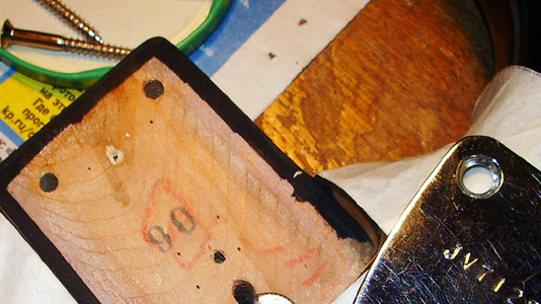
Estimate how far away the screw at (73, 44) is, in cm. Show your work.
Edges: (1, 30), (121, 59)
True span ≈ 3.4 cm
Span in the image = √((121 − 1)² + (59 − 30)²) = 123 px
Focal length ≈ 1020 px
Depth = focal length × true span ÷ span in the image = 1020 × 3.4 ÷ 123 = 28.2 cm
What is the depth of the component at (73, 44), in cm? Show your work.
Edges: (1, 30), (122, 59)
True span ≈ 3.4 cm
Span in the image = √((122 − 1)² + (59 − 30)²) = 124 px
Depth = focal length × true span ÷ span in the image = 1020 × 3.4 ÷ 124 = 28.0 cm
